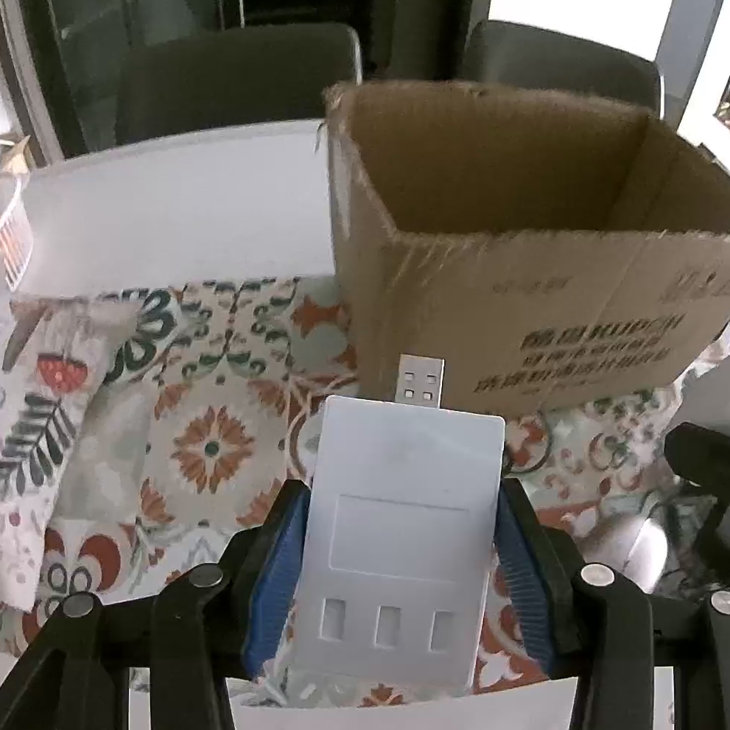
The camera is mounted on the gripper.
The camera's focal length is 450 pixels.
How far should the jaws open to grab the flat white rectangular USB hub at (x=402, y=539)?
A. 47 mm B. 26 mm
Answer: A
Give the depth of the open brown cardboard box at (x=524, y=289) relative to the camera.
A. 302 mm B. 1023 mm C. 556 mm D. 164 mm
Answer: D
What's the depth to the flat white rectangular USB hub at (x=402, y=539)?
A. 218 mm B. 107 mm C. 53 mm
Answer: B
